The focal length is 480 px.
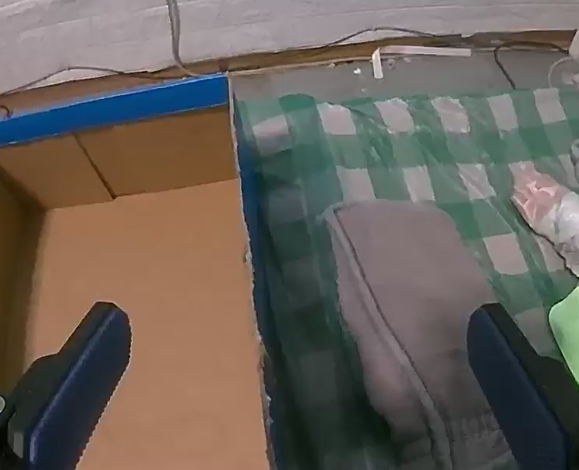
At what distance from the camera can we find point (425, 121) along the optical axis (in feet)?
1.303

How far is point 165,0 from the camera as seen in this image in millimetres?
822

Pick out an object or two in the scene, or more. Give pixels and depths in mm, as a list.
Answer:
- bare box floor (142, 313): 346 mm

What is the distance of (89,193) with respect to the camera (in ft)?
1.264

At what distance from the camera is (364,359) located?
270 mm

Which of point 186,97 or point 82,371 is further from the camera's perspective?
point 186,97

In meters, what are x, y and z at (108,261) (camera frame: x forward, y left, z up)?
(0.369, 0.146, -0.024)

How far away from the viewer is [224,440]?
0.966 ft

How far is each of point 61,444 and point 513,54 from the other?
3.741ft

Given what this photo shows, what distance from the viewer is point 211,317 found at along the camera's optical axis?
1.117 ft

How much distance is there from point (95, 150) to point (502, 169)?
33.8cm

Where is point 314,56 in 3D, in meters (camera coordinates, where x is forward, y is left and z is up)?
(0.968, -0.053, 0.379)

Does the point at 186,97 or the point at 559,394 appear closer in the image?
the point at 559,394

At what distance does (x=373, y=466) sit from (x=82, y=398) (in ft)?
0.751

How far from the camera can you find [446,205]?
1.207 feet

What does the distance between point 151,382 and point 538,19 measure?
106.8 centimetres

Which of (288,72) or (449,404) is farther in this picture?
(288,72)

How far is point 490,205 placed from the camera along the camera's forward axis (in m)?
0.369
